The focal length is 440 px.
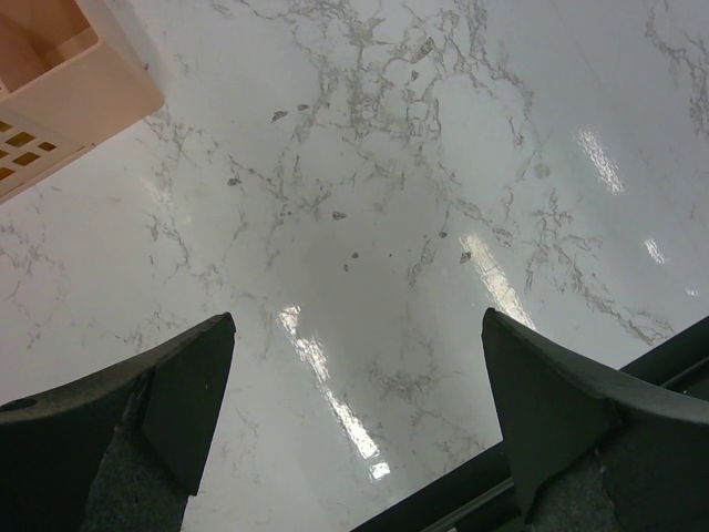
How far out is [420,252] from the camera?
340 millimetres

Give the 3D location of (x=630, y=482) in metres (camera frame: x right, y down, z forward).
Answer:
(0.042, 0.034, 0.067)

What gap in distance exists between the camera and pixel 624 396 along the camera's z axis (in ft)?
0.249

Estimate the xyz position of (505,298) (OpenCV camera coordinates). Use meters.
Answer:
(0.114, 0.024, 0.341)

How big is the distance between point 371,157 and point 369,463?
238mm

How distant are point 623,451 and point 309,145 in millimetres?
309

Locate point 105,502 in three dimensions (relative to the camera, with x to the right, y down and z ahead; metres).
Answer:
(-0.045, 0.041, 0.075)

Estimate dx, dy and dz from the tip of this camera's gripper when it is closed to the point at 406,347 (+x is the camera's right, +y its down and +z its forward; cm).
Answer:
(3.7, 4.3, 18.9)

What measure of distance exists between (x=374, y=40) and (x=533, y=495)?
33.7 cm

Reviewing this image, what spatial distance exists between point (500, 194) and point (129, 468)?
0.319 metres

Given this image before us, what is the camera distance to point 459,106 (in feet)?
1.130

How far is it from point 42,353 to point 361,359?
245 mm

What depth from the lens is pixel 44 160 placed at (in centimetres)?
31.6

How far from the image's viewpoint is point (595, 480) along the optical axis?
77 millimetres

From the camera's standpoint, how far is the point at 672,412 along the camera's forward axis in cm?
6.4

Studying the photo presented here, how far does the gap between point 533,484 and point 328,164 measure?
27.8 centimetres

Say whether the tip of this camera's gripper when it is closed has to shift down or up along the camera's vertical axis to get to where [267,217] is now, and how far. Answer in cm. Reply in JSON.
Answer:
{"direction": "up", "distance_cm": 5.7}

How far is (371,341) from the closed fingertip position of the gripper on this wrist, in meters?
0.192

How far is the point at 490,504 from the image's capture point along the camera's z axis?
1.111ft

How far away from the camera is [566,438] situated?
0.289 feet

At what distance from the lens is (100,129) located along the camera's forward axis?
0.317 metres

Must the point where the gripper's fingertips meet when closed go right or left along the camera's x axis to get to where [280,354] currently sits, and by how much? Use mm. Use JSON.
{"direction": "left", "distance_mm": 60}
